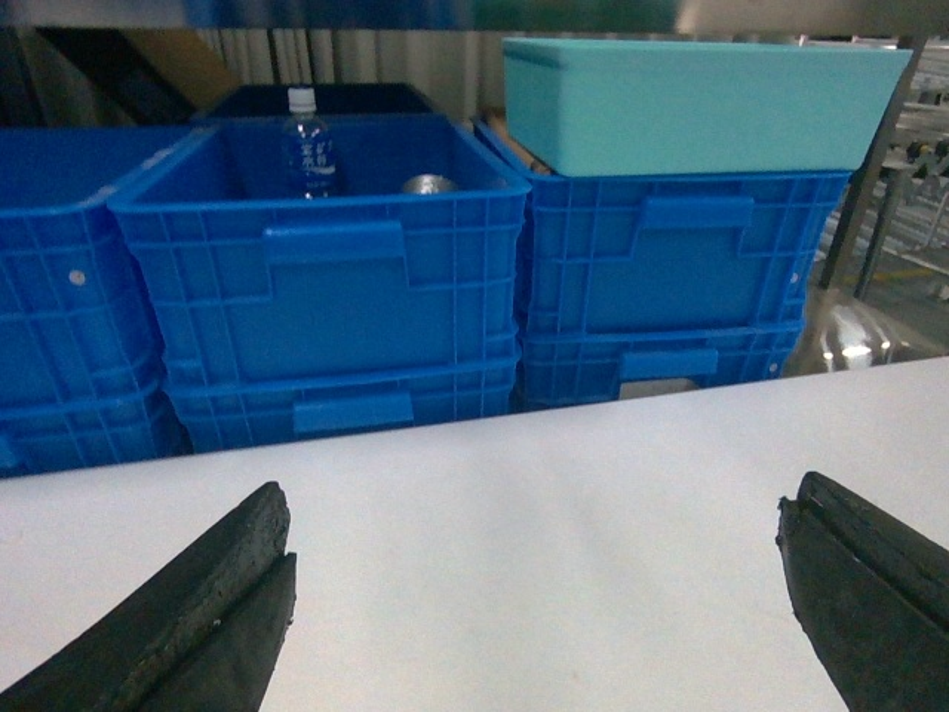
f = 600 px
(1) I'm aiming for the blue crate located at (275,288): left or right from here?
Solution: left
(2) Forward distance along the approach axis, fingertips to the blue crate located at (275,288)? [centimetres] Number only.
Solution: 36.4
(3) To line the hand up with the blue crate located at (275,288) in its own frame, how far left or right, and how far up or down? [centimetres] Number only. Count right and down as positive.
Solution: -17.3, 11.5
